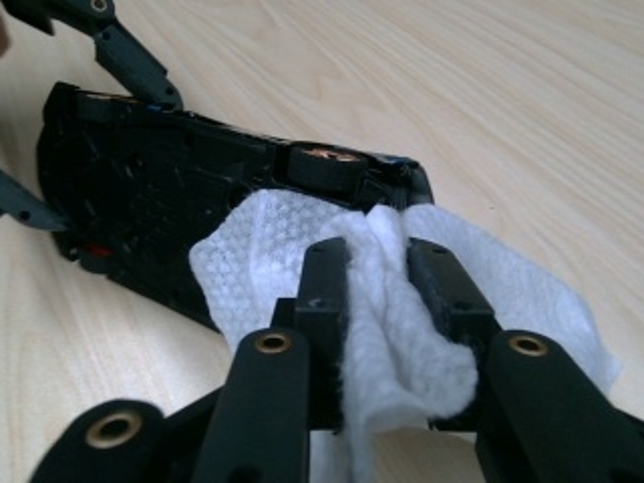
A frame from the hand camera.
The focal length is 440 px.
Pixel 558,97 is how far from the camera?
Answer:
22.7 cm
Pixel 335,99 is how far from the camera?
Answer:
24.2 cm
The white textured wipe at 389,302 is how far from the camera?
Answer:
8.5 cm
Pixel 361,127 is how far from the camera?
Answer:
22.7 cm
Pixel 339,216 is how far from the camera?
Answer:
11.3 cm
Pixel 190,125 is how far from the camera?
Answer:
12.8 cm
